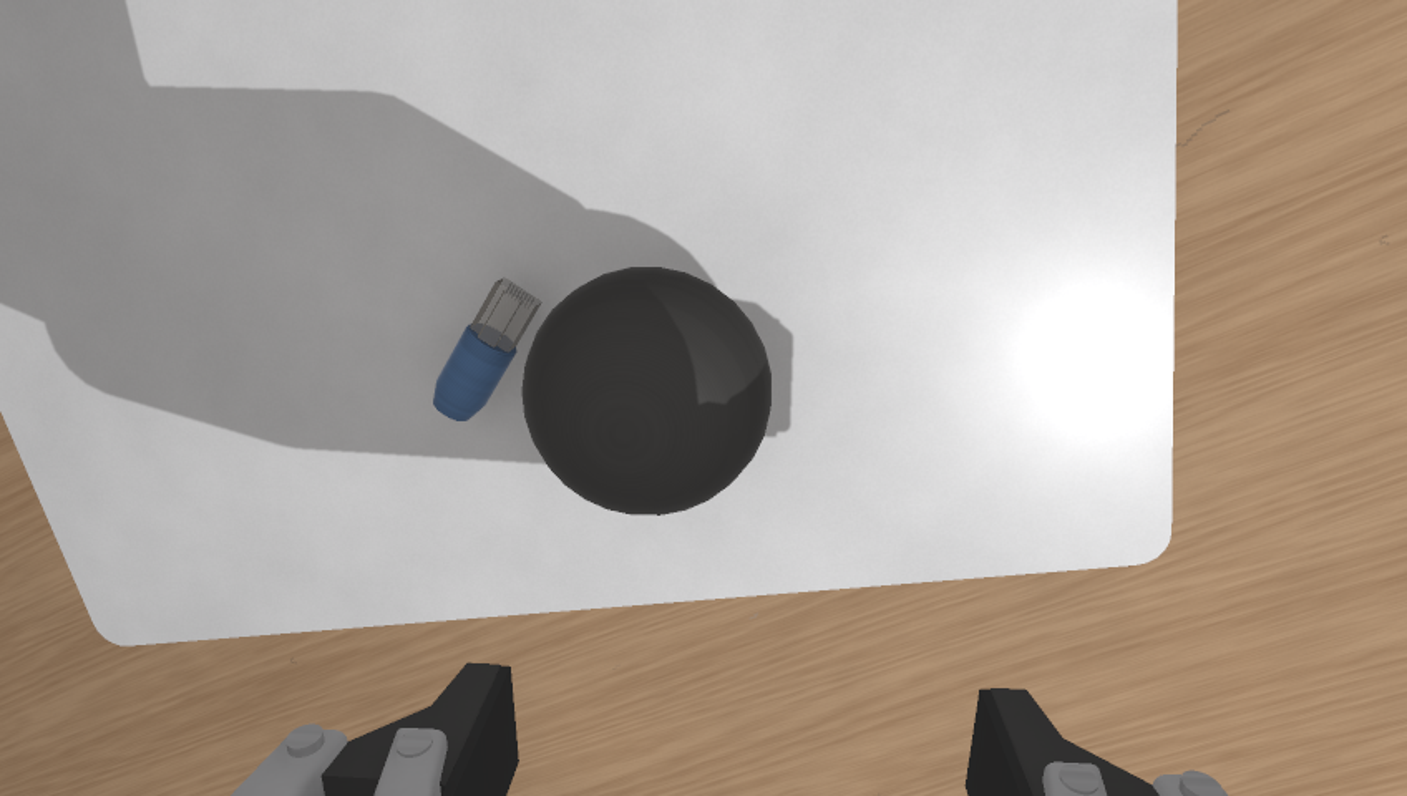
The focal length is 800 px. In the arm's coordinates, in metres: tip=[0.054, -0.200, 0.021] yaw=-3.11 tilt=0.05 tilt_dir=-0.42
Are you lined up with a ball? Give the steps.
Ball: at (647, 390)
Spot straight below the gripper: (764, 474)
Error right in the picture ≈ -0.023 m
Error up in the picture ≈ 0.042 m
Picture right, in the arm's axes = (cos(yaw), sin(yaw)) = (cos(-3.11), sin(-3.11)) = (-1.000, -0.032)
Picture up, in the arm's axes = (-sin(yaw), cos(yaw)) = (0.032, -1.000)
Move = error right * picture right + error up * picture up = -0.023 * (-1.000, -0.032) + 0.042 * (0.032, -1.000) = (0.024, -0.041) m
New position = tip + move = (0.054, -0.200) + (0.024, -0.041) = (0.078, -0.241) m
Distance to move = sqrt(0.024^2 + (-0.041)^2) = 0.048 m
Lined up (within 0.02 m)? 0.048 >= 0.02, so no
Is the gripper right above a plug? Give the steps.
Plug: at (485, 350)
Spot straight below the gripper: (764, 474)
Error right in the picture ≈ -0.072 m
Error up in the picture ≈ 0.036 m
Picture right, in the arm's axes = (cos(yaw), sin(yaw)) = (cos(-3.11), sin(-3.11)) = (-1.000, -0.032)
Picture up, in the arm's axes = (-sin(yaw), cos(yaw)) = (0.032, -1.000)
Move = error right * picture right + error up * picture up = -0.072 * (-1.000, -0.032) + 0.036 * (0.032, -1.000) = (0.073, -0.034) m
New position = tip + move = (0.054, -0.200) + (0.073, -0.034) = (0.127, -0.234) m
Distance to move = sqrt(0.073^2 + (-0.034)^2) = 0.081 m
Lined up (within 0.02 m)? 0.081 >= 0.02, so no
